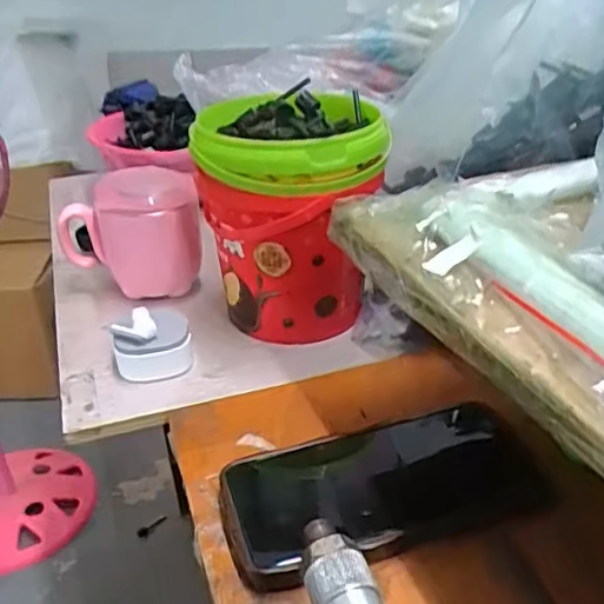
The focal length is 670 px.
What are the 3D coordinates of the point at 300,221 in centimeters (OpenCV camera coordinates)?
(-0.1, -5.2, 42.9)

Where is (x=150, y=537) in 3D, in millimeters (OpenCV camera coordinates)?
(-281, 435, 1227)

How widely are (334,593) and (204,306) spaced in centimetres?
34.9

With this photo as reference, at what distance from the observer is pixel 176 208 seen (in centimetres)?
50.3

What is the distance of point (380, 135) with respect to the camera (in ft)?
1.440

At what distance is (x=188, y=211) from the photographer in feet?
1.678

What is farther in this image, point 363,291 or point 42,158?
point 42,158

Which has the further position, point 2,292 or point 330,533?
point 2,292

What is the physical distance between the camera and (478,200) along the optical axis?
12.64 inches

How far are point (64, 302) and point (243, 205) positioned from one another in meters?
0.210

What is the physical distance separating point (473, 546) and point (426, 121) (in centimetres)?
31.9

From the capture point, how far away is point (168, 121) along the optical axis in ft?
2.289

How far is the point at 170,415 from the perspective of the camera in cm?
43.2

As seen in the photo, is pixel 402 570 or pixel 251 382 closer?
pixel 402 570

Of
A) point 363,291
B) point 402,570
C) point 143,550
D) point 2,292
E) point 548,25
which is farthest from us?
point 2,292

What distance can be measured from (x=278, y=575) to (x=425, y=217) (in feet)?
0.595

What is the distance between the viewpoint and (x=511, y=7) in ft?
1.653

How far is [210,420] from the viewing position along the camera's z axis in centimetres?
44.1

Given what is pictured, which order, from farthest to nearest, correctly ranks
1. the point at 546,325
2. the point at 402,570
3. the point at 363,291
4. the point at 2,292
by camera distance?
the point at 2,292
the point at 363,291
the point at 402,570
the point at 546,325

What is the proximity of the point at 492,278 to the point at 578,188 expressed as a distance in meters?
0.109

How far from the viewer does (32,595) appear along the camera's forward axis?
3.733 ft

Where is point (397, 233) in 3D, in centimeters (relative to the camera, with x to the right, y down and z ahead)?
(4.6, -3.3, 32.3)

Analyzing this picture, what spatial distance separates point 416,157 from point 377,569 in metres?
0.333
